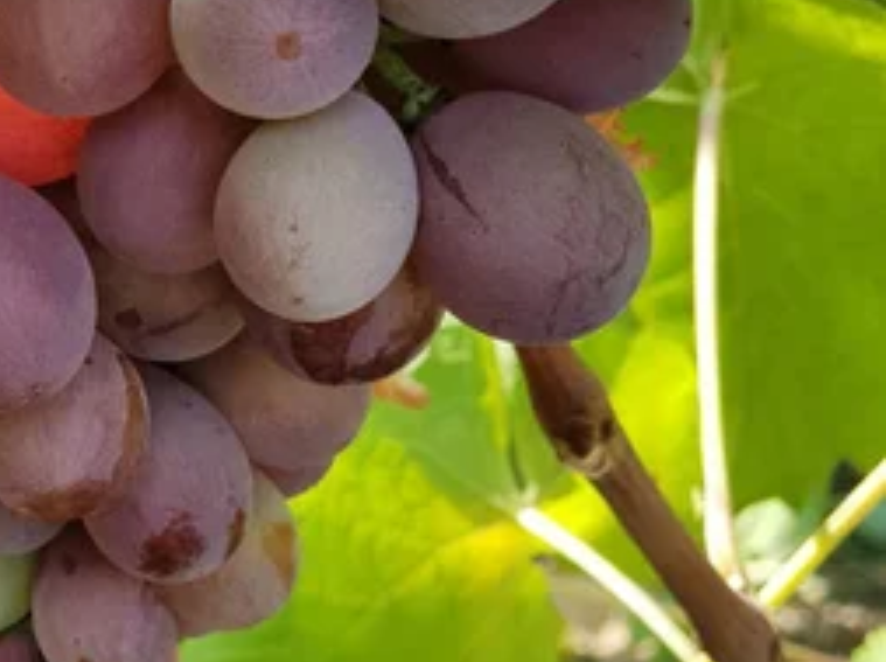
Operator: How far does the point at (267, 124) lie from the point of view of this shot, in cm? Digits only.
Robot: 31.4
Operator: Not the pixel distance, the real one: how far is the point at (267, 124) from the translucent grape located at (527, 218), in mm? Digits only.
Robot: 27
